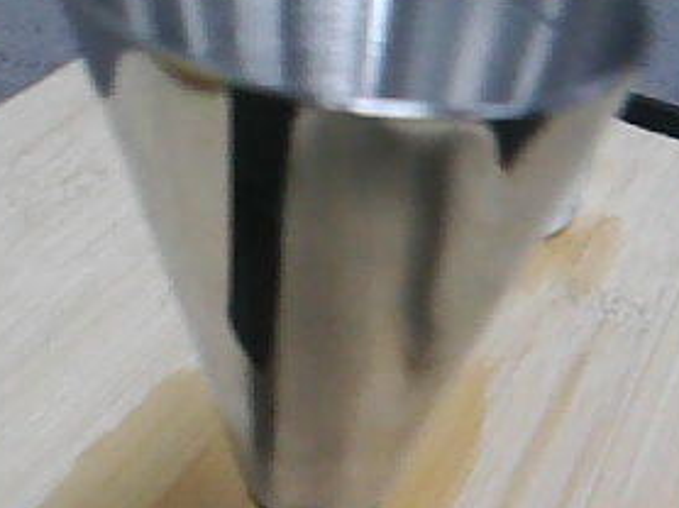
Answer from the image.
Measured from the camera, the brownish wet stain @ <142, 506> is 200 mm away.
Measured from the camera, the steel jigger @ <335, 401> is 102 mm away.
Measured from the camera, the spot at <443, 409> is 225 mm away.
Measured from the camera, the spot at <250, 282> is 92 mm away.
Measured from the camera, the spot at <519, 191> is 85 mm away.
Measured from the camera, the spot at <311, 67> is 113 mm away.
